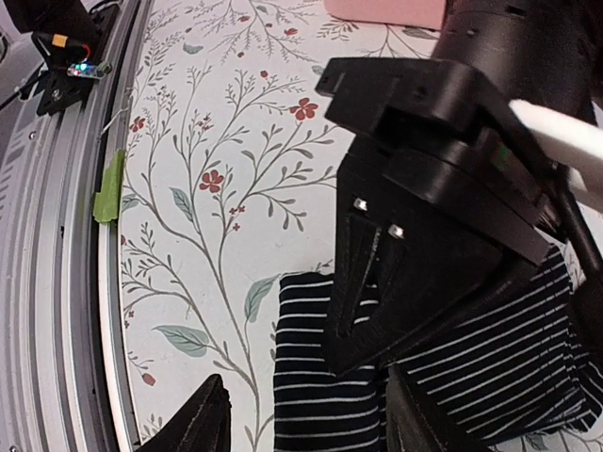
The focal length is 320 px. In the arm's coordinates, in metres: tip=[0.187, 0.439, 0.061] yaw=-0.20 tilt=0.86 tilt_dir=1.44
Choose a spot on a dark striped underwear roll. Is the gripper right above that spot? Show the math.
Dark striped underwear roll: at (512, 374)
Spot straight below the gripper: (313, 382)
Offset right in the picture ≈ 0.098 m
Offset up in the picture ≈ -0.009 m (measured parallel to the ground, though from here the point appears above the landing spot)
Picture right, in the arm's axes = (cos(yaw), sin(yaw)) = (cos(-0.20), sin(-0.20)) = (0.980, -0.199)
Picture up, in the arm's axes = (-sin(yaw), cos(yaw)) = (0.199, 0.980)
Move = offset right · picture right + offset up · picture up = 0.098 · (0.980, -0.199) + (-0.009) · (0.199, 0.980) = (0.094, -0.028) m
Goal = tip + move = (0.187, 0.439) + (0.094, -0.028) = (0.281, 0.411) m
Distance to move = √(0.094² + (-0.028)²) = 0.098 m
Lined up (within 0.02 m)? 0.098 ≥ 0.02, so no
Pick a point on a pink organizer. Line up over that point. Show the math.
Pink organizer: at (415, 13)
Spot straight below the gripper: (313, 382)
Offset right in the picture ≈ 0.097 m
Offset up in the picture ≈ 0.261 m
Picture right, in the arm's axes = (cos(yaw), sin(yaw)) = (cos(-0.20), sin(-0.20)) = (0.980, -0.199)
Picture up, in the arm's axes = (-sin(yaw), cos(yaw)) = (0.199, 0.980)
Move = offset right · picture right + offset up · picture up = 0.097 · (0.980, -0.199) + 0.261 · (0.199, 0.980) = (0.147, 0.236) m
Goal = tip + move = (0.187, 0.439) + (0.147, 0.236) = (0.334, 0.675) m
Distance to move = √(0.147² + 0.236²) = 0.278 m
Lined up to begin with (within 0.02 m)? 0.278 ≥ 0.02, so no
